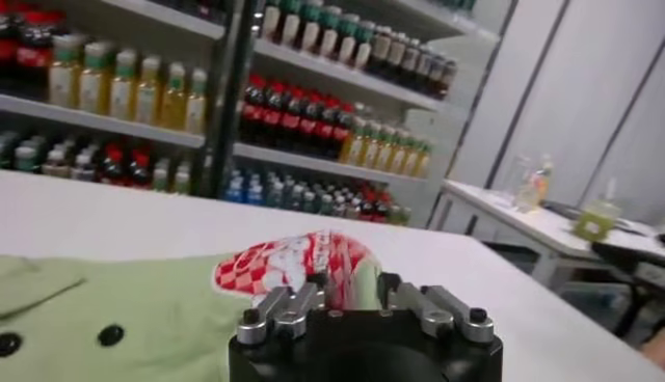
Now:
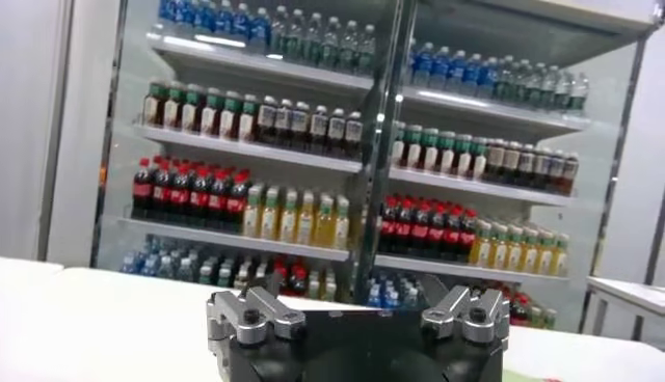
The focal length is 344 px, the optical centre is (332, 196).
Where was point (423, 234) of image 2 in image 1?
[294, 124]
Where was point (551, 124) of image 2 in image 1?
[440, 19]
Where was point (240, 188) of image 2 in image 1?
[40, 34]
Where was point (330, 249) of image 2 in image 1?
[181, 132]
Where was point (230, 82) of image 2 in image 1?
out of view
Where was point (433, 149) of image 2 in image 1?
[314, 26]
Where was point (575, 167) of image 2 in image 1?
[453, 72]
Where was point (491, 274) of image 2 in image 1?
[360, 173]
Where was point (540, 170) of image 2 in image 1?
[422, 70]
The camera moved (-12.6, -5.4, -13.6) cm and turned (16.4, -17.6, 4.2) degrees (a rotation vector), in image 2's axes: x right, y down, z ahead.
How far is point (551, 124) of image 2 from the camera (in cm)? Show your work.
Match in image 1: (440, 19)
Lens distortion: small
With the camera's turn undone = (440, 19) rotated by (-16.4, 17.6, -4.2) degrees = (542, 103)
Disparity in y = 103 − 124 = -21 px
Pixels from centre = 103 − 196 = -93 px
Depth = (focal length × move down − pixels from centre × move ahead) ÷ disparity = (344 × (-5.4) − (-93) × (-13.6)) ÷ (-21) = (-1857.6 − 1264.8) ÷ (-21) = -3122.4 ÷ (-21) = 148.7 cm
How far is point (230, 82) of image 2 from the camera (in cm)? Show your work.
Match in image 1: out of view, so can't triangulate
Depth by eye ≈ 159.8 cm
